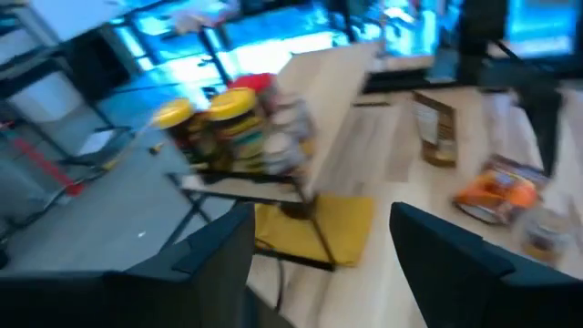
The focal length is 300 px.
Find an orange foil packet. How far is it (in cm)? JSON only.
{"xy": [503, 192], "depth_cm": 39.2}
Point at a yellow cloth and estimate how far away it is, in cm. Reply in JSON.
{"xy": [344, 213], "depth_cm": 46.2}
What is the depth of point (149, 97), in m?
3.705
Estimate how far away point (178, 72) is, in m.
3.735
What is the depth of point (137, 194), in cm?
220.0
